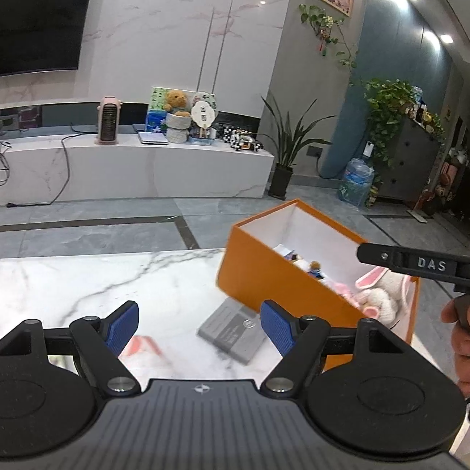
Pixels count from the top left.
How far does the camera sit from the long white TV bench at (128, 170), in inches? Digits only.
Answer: 53.4
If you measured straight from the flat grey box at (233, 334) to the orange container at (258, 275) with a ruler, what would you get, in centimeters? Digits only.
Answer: 9.0
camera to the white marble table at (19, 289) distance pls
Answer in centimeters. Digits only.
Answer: 34.6
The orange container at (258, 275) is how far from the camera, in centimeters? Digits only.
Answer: 37.1
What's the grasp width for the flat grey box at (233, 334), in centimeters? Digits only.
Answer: 8.3
